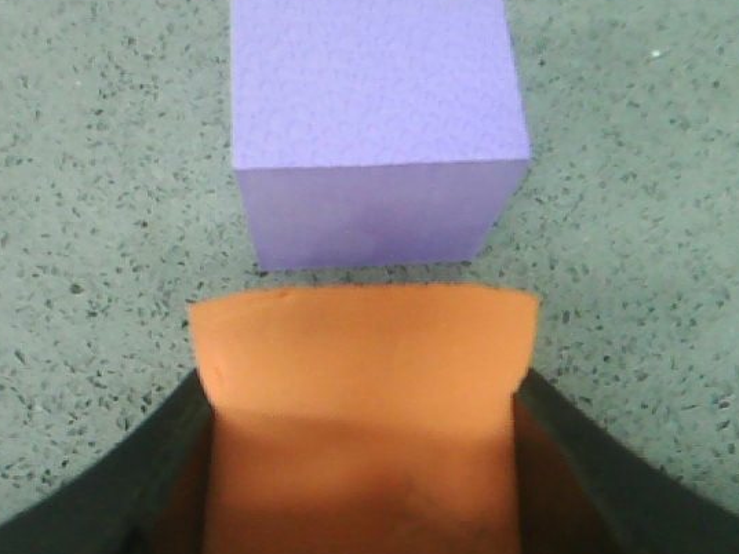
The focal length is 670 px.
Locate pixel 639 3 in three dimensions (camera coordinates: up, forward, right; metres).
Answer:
(0.091, 0.226, 0.090)

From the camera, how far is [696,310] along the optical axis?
0.189 meters

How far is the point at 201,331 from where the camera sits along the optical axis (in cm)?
10.5

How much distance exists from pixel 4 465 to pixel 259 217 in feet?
0.290

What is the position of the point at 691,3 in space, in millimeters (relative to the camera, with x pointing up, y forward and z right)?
(92, 226, 108)

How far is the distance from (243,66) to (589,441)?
98mm

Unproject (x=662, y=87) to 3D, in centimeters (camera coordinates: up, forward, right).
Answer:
(6.0, 21.4, 9.2)

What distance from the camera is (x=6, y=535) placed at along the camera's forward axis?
0.071m

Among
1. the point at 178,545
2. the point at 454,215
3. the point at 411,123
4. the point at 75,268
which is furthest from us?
the point at 75,268

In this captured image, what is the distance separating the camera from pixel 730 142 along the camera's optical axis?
20.9 cm

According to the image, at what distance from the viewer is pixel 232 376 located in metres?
0.103

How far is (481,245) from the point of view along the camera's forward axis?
18.0 centimetres

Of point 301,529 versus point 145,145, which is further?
point 145,145

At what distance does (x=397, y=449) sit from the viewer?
4.04 inches

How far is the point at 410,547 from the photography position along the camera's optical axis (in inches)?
3.97

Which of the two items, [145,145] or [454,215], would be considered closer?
[454,215]

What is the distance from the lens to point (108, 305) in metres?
0.181

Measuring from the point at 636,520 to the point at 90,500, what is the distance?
0.061 meters

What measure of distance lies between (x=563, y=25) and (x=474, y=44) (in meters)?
0.092

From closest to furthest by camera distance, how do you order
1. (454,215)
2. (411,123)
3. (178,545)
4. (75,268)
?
(178,545), (411,123), (454,215), (75,268)

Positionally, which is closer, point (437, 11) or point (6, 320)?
point (437, 11)

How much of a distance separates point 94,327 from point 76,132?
61 mm

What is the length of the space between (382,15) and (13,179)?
0.388ft
